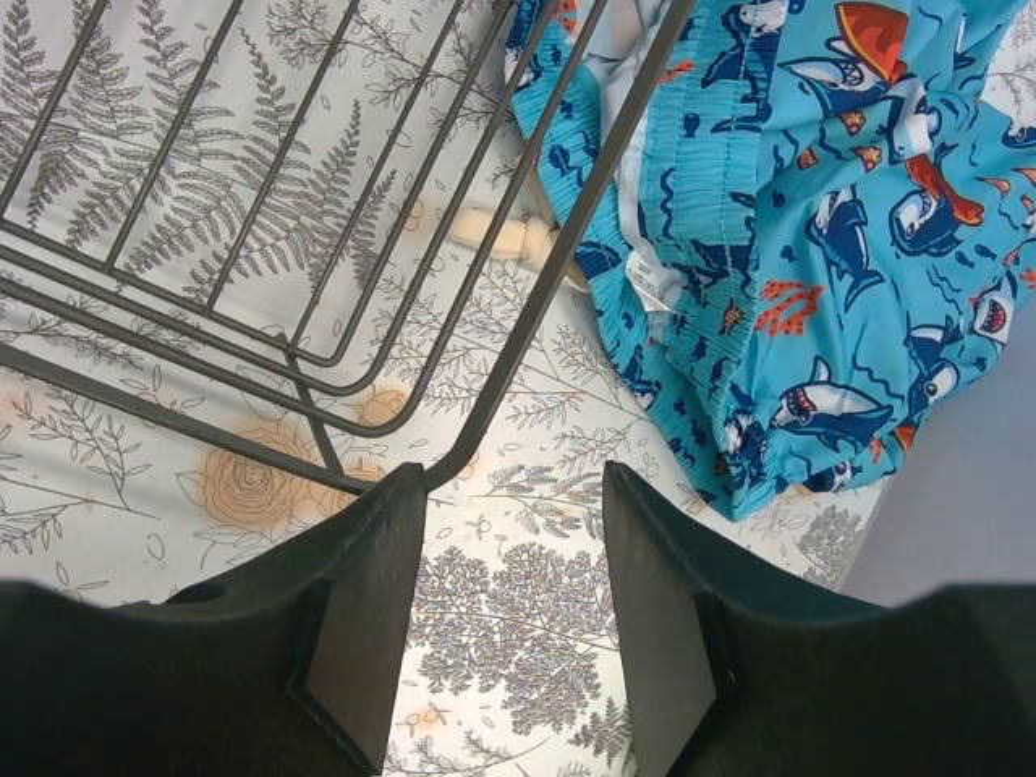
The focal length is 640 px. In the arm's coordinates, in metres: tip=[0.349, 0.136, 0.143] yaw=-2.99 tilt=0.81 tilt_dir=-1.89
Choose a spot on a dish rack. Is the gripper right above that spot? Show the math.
Dish rack: at (70, 274)
Spot straight below the gripper: (380, 393)
Error right in the picture ≈ -0.105 m
Error up in the picture ≈ 0.048 m
Picture right, in the arm's axes = (cos(yaw), sin(yaw)) = (cos(-2.99), sin(-2.99)) = (-0.989, -0.151)
Picture up, in the arm's axes = (-sin(yaw), cos(yaw)) = (0.151, -0.989)
Move = error right × picture right + error up × picture up = -0.105 × (-0.989, -0.151) + 0.048 × (0.151, -0.989) = (0.111, -0.032) m
Target = tip + move = (0.349, 0.136) + (0.111, -0.032) = (0.460, 0.104) m
Length of the move = √(0.111² + (-0.032)²) = 0.116 m
Lined up (within 0.02 m)? 0.116 ≥ 0.02, so no
